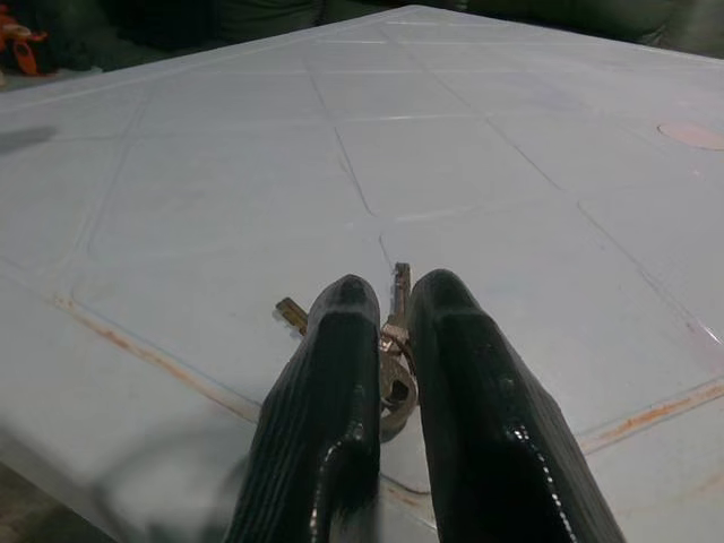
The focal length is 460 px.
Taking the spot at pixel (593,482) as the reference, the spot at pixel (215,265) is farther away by 10.9 cm.
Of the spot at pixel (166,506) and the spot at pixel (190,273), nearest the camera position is the spot at pixel (166,506).
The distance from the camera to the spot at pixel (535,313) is 16.8 cm.
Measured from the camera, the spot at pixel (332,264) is 17.9 cm away.
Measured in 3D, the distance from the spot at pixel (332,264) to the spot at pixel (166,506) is 9.9 cm.
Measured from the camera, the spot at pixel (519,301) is 17.2 cm away.
